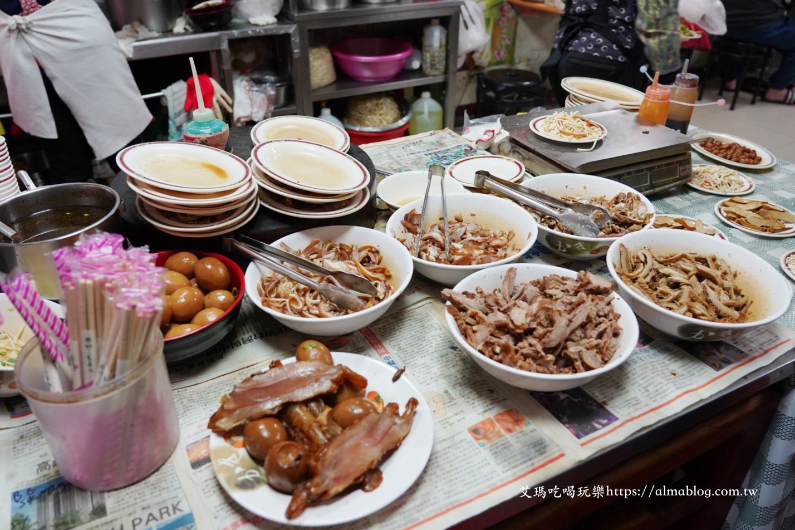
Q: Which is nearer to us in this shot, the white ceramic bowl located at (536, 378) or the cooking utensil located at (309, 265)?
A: white ceramic bowl
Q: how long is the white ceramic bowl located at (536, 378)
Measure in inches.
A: 8
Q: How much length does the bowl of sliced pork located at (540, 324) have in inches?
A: 9
